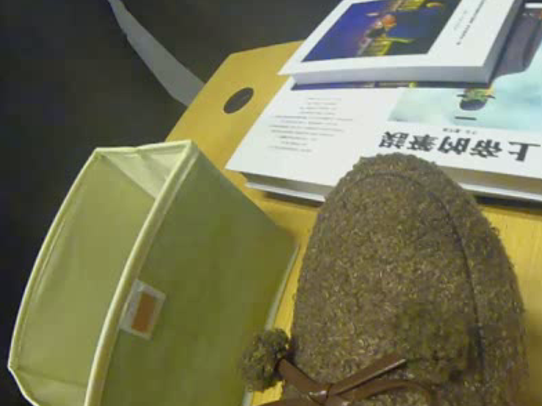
From the lens, point <202, 102> is about 84 cm away.
The estimated distance from point <465, 363> to point <257, 369> is 6 cm.
Point <223, 39> lies at roughly 92 cm from the camera.
distance from point <361, 362> to point <223, 39> is roughly 93 cm
